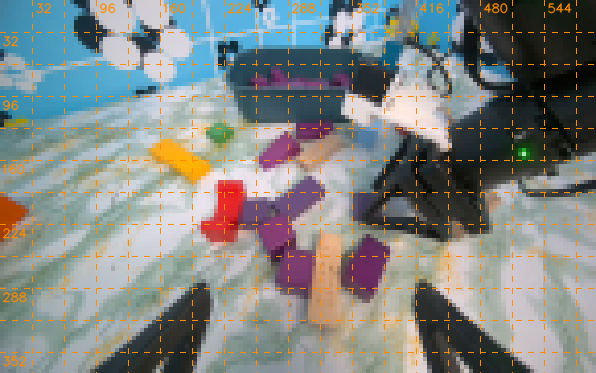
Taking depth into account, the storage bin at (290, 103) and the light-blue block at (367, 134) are 12.5 centimeters apart.
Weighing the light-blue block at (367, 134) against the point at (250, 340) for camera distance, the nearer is the point at (250, 340).
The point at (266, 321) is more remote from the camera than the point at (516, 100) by 4.6 centimeters.
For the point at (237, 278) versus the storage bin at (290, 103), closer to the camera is the point at (237, 278).
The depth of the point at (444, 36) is 64.0 centimeters.
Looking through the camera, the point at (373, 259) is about 20.2 centimeters away.
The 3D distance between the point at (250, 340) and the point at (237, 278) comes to 4.9 centimeters.
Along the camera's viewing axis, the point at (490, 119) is 14.4 centimeters out.
